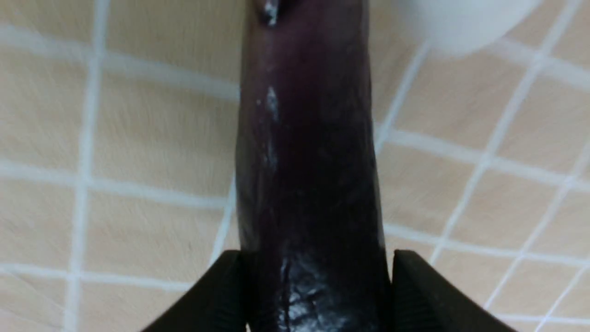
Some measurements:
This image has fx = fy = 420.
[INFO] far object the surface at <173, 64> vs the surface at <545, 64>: surface at <545, 64>
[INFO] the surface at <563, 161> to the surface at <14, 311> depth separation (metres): 0.024
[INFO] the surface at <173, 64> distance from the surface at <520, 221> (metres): 0.159
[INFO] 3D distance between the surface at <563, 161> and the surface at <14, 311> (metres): 0.222
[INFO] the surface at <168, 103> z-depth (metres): 0.125
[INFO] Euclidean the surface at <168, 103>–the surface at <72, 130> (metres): 0.029
